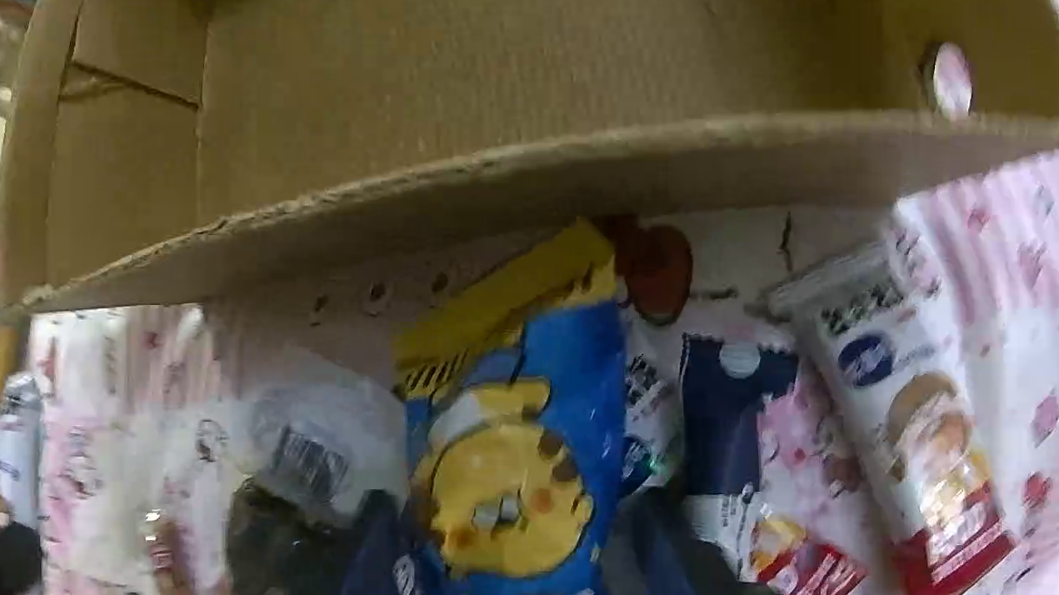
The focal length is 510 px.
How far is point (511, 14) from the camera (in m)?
0.151
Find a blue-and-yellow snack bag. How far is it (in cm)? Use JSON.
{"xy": [511, 381], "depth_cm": 10.7}
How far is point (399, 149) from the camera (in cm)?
16.2
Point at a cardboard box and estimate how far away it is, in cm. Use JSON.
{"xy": [312, 42], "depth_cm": 16.9}
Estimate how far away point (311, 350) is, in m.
0.170
